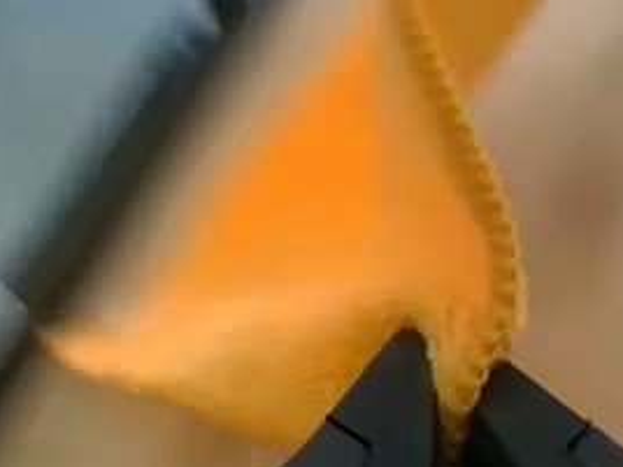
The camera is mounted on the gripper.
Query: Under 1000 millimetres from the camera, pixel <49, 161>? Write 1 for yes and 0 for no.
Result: 0
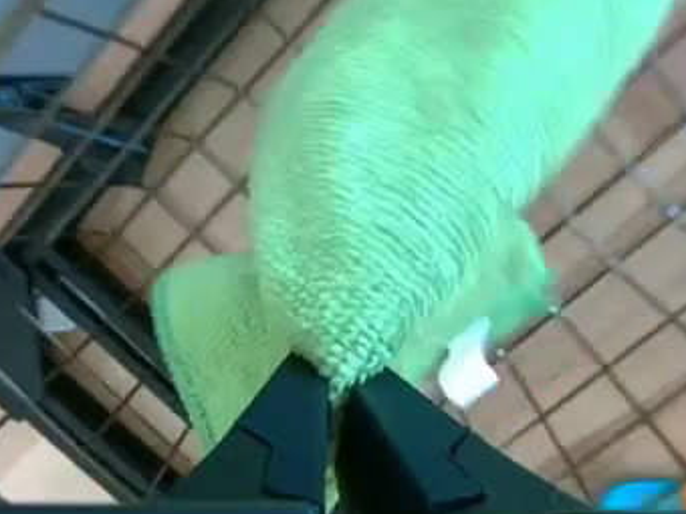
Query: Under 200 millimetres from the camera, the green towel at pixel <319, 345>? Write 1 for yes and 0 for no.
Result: 1
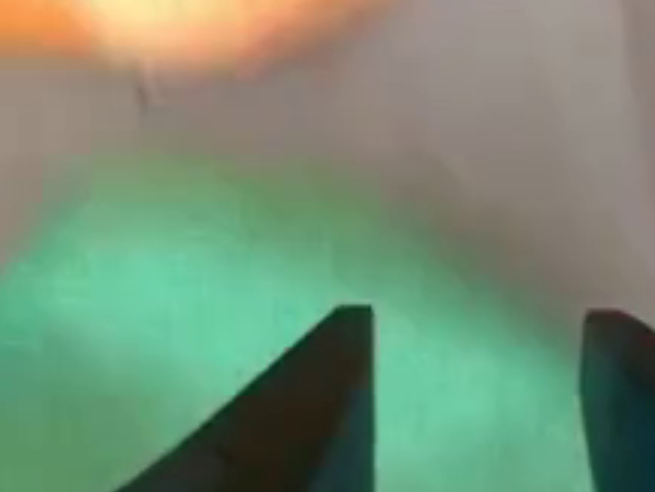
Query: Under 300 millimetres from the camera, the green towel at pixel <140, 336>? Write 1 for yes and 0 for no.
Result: 1
